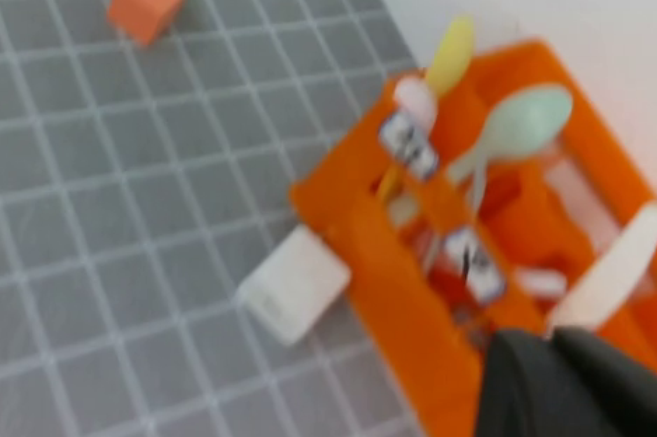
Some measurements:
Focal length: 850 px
Operator: Please report the distance between the lens and the white cube @ [296, 285]. Reply in plain English.
Robot: Roughly 503 millimetres.
Operator: Please check if the white cube @ [296, 285]'s width goes beyond 30 millimetres.
Robot: yep
